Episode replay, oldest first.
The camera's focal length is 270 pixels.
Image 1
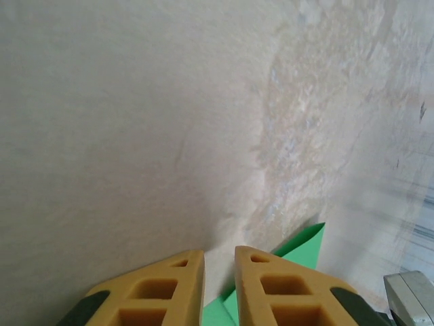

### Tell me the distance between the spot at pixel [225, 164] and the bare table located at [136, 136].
Somewhere around 35 mm.

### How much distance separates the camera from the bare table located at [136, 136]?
65 mm, roughly.

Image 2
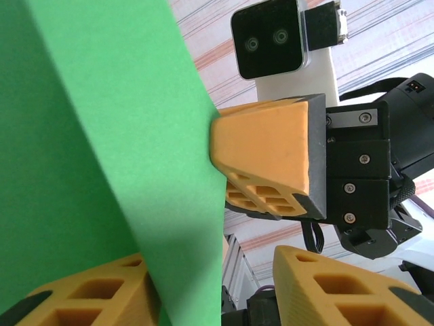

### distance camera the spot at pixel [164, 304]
79 mm from the camera.

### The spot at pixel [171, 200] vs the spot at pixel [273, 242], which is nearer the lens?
It looks like the spot at pixel [171, 200] is nearer.

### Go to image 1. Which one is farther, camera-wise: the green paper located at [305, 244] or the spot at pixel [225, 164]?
The green paper located at [305, 244] lies farther out.

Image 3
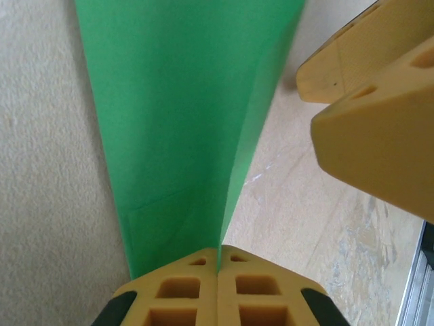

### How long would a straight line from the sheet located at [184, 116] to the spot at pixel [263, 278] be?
That's roughly 59 mm.

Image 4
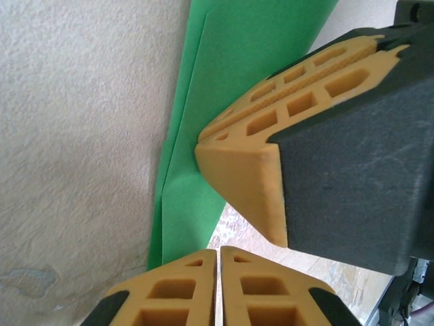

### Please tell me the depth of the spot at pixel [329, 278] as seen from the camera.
Looks like 198 mm.

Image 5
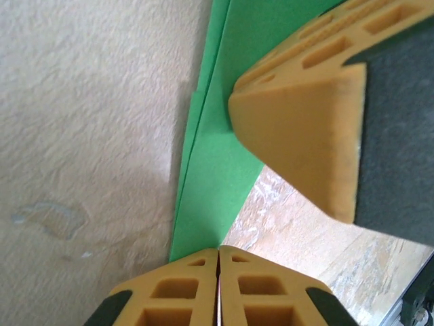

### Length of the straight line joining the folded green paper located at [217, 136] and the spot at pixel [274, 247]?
Around 63 mm.

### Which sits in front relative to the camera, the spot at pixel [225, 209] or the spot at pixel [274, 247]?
It's the spot at pixel [225, 209].

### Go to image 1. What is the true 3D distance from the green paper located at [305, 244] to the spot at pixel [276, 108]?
They're about 84 mm apart.

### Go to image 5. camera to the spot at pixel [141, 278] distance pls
70 mm from the camera.

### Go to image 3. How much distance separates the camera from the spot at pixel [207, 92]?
Around 102 mm.

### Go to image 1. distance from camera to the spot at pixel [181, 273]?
Looks like 72 mm.

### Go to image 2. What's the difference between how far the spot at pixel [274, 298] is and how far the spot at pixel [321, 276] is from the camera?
Estimated 376 mm.

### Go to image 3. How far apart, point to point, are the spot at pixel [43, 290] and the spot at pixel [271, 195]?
94 mm or so.

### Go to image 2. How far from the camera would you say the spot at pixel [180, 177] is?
Somewhere near 81 mm.

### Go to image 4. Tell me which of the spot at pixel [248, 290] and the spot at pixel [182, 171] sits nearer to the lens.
The spot at pixel [248, 290] is nearer.

